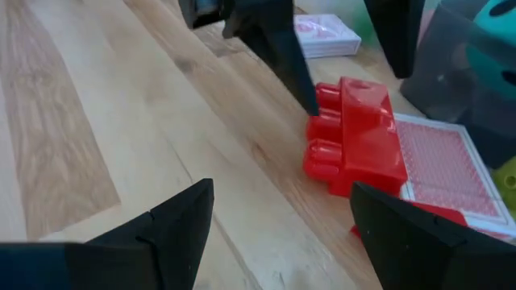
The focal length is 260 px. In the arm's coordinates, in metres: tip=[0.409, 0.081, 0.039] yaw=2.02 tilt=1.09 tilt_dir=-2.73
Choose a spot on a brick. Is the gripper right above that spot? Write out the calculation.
Brick: at (364, 138)
Spot straight below the gripper: (269, 242)
Offset right in the picture ≈ 0.060 m
Offset up in the picture ≈ 0.059 m
Picture right, in the arm's axes = (cos(yaw), sin(yaw)) = (cos(2.02), sin(2.02)) = (-0.434, 0.901)
Picture up, in the arm's axes = (-sin(yaw), cos(yaw)) = (-0.901, -0.434)
Move = offset right × picture right + offset up × picture up = 0.060 × (-0.434, 0.901) + 0.059 × (-0.901, -0.434) = (-0.079, 0.028) m
New position = tip + move = (0.409, 0.081) + (-0.079, 0.028) = (0.330, 0.109) m
Length of the move = √((-0.079)² + 0.028²) = 0.084 m
Lined up (within 0.02 m)? 0.084 ≥ 0.02, so no
